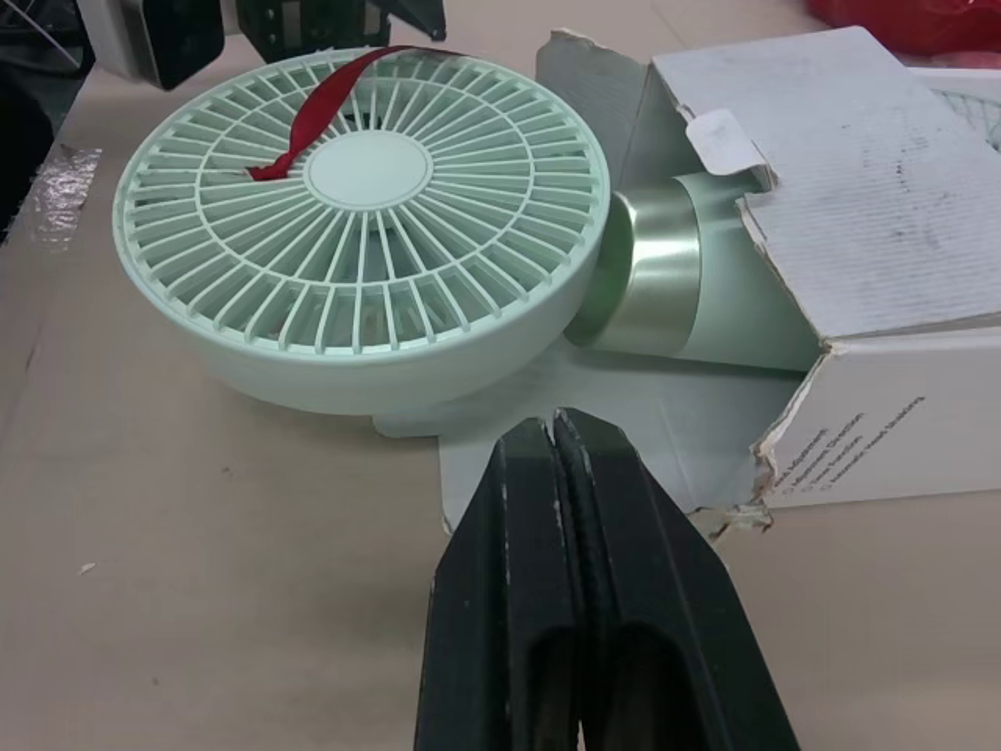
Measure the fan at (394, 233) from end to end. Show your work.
Actual span ≈ 13.2 cm
Opposite edges: (113, 233), (602, 233)
Span in pixels = 602 - 113 = 489 px
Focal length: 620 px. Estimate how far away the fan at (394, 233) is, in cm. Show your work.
Depth = focal length · actual span / span in pixels = 620 · 13.2 / 489 = 16.7 cm
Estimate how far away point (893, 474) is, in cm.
19.2
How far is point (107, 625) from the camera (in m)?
0.158
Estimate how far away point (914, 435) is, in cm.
17.5
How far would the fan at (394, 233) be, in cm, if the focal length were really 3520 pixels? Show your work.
Depth = focal length · actual span / span in pixels = 3520 · 13.2 / 489 = 95.0 cm
